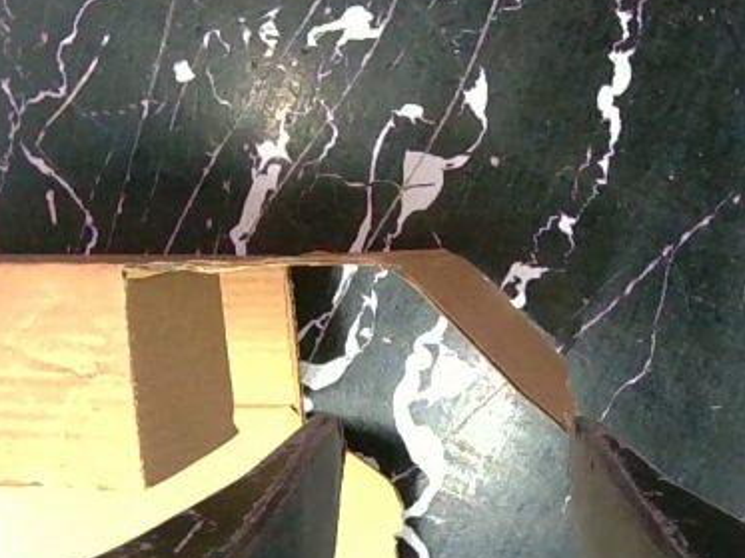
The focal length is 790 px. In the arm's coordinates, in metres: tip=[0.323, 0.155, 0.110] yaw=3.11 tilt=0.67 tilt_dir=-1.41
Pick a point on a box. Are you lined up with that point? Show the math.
Box: at (18, 369)
Where the gripper would land if it went straight down: (509, 332)
Error right in the picture ≈ -0.096 m
Error up in the picture ≈ 0.009 m (as if seen from straight overhead; perspective puts the point's pixel below the landing spot)
Picture right, in the arm's axes = (cos(yaw), sin(yaw)) = (cos(3.11), sin(3.11)) = (-1.000, 0.032)
Picture up, in the arm's axes = (-sin(yaw), cos(yaw)) = (-0.032, -1.000)
Move = error right × picture right + error up × picture up = -0.096 × (-1.000, 0.032) + 0.009 × (-0.032, -1.000) = (0.096, -0.012) m
Goal = tip + move = (0.323, 0.155) + (0.096, -0.012) = (0.419, 0.143) m
Length of the move = √(0.096² + (-0.012)²) = 0.097 m
Lined up (within 0.02 m)? 0.097 ≥ 0.02, so no
